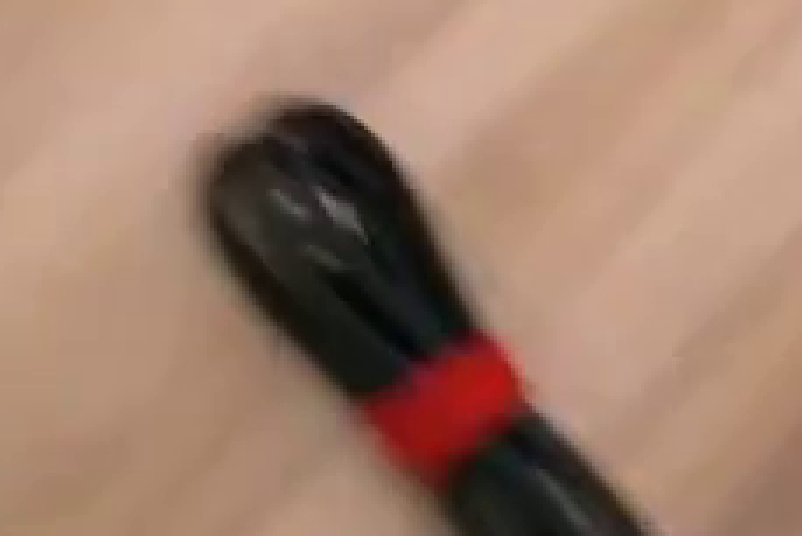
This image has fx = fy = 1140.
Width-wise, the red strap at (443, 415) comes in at 2 cm.
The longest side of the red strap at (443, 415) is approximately 3 cm.
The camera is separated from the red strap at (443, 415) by 21 cm.
